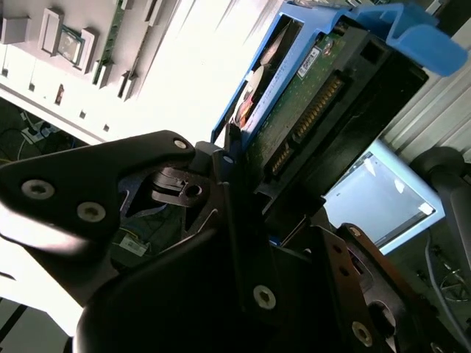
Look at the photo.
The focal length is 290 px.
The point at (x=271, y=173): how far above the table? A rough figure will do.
Approx. 32 cm.
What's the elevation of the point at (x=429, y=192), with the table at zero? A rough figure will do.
Approx. 3 cm.
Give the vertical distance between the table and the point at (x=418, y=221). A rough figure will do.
Approx. 4 cm.
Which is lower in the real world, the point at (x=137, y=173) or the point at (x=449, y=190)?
The point at (x=449, y=190).
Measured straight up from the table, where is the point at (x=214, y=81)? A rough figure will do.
Approx. 0 cm.
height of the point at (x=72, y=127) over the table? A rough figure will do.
Approx. 0 cm.
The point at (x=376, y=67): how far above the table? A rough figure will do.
Approx. 32 cm.
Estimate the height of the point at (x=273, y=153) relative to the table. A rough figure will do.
Approx. 31 cm.
